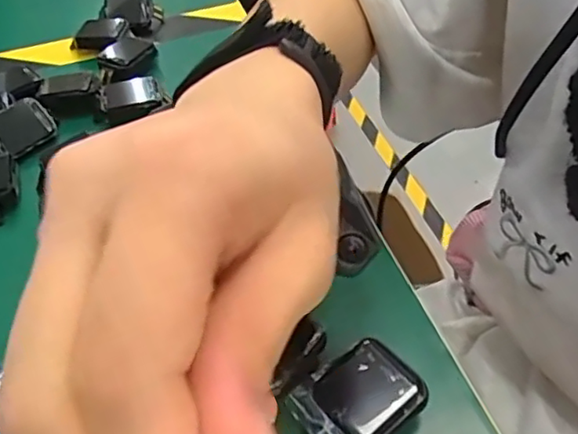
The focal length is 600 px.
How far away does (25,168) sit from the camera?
0.368m

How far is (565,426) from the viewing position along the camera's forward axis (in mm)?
352

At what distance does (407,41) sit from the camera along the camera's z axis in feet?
0.995

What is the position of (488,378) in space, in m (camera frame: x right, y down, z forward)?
(0.125, 0.101, 0.412)

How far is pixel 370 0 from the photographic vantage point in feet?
0.981

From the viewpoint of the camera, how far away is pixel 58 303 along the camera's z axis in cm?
10.8

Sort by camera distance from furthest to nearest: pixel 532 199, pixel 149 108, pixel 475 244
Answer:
pixel 475 244 → pixel 149 108 → pixel 532 199

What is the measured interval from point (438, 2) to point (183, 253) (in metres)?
0.231

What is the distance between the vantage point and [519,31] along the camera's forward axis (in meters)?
0.283

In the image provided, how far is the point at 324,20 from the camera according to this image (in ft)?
1.035

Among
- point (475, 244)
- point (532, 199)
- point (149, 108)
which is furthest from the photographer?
point (475, 244)

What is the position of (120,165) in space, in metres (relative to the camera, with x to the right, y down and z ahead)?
(-0.032, -0.010, 0.111)

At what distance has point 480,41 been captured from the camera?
320 mm

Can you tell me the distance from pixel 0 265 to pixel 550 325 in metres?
0.291

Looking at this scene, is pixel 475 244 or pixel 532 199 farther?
pixel 475 244

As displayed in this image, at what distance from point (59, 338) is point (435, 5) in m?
0.248

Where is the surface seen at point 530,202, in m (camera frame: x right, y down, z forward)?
(0.119, -0.009, 0.315)

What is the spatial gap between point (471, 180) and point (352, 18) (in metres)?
0.224

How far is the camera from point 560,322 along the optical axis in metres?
0.326

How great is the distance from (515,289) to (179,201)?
0.280 m

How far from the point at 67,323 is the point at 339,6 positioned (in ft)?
0.829

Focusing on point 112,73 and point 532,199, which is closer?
point 532,199
